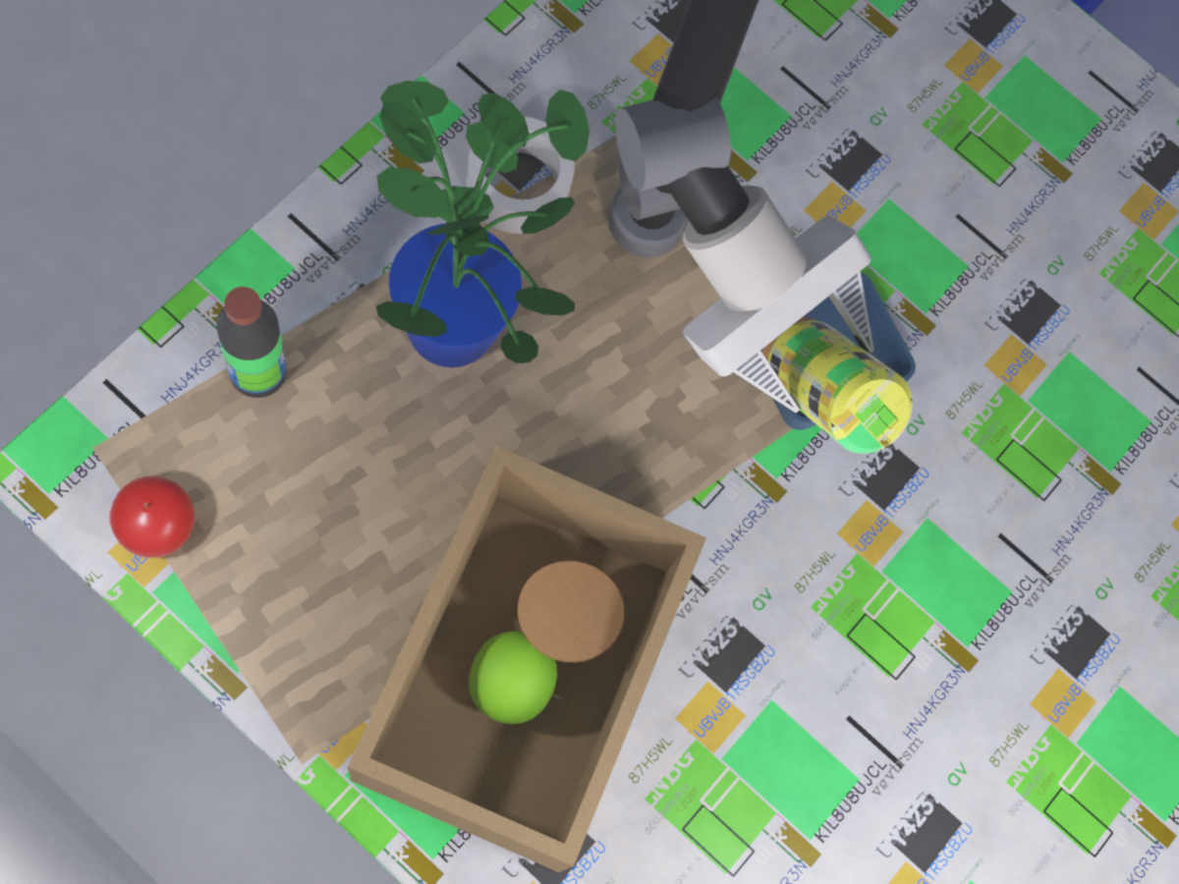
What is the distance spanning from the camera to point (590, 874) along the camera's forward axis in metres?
1.42

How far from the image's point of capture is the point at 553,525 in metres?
1.50

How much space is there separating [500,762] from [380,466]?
29.7 cm

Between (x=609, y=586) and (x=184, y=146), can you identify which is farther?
(x=184, y=146)

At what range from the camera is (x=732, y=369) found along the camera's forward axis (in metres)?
1.18

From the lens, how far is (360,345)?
1538 millimetres

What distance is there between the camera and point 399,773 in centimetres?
130.6

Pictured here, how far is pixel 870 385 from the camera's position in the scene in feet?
3.85

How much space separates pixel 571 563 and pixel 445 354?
226 millimetres

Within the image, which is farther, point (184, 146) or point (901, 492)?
point (184, 146)

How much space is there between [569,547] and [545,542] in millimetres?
22

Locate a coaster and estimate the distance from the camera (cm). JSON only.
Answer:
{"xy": [570, 611], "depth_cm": 141.2}

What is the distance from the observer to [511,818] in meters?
1.42

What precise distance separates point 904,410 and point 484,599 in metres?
0.47

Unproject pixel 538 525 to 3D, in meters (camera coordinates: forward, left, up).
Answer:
(1.503, 0.047, -0.079)

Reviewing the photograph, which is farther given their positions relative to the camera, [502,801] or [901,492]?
[901,492]

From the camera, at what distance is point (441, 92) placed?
126.3 cm

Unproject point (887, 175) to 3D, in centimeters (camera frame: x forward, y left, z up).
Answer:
(166.2, -30.8, 27.6)
